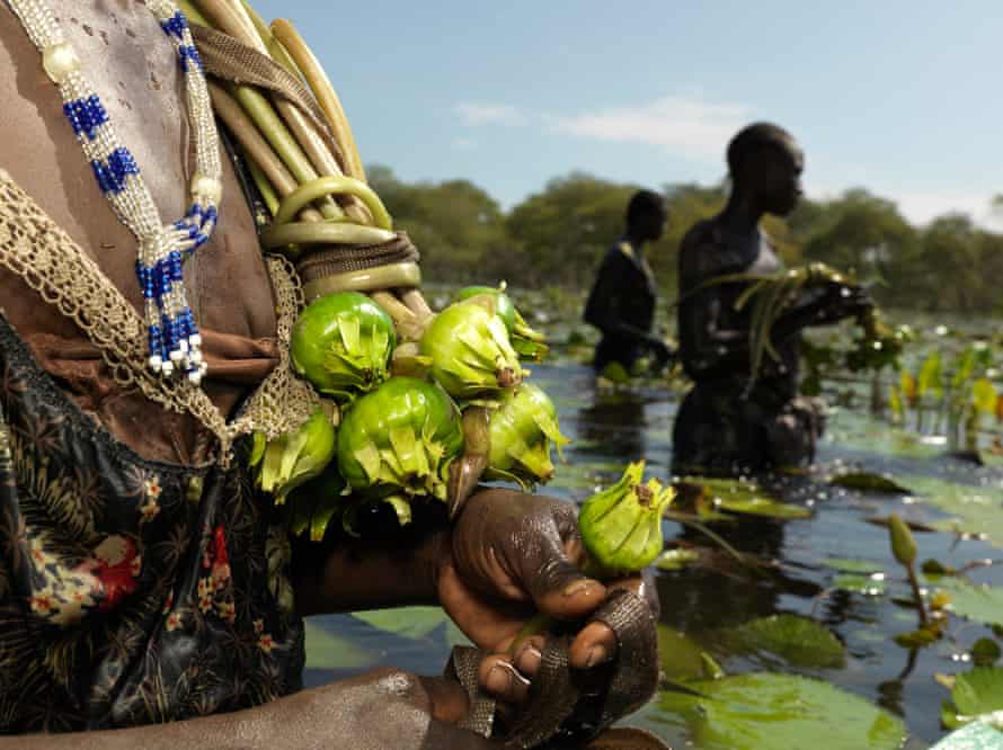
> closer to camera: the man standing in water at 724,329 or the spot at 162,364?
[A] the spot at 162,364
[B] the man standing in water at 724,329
[A]
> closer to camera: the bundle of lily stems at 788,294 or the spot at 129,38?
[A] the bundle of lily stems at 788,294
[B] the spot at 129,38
[B]
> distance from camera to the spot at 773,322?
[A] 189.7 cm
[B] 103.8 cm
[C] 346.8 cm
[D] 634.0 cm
[C]
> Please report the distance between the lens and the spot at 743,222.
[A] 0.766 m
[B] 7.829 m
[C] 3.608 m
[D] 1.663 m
[C]
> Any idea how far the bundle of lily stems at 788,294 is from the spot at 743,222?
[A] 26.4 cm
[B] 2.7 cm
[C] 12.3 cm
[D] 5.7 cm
[A]
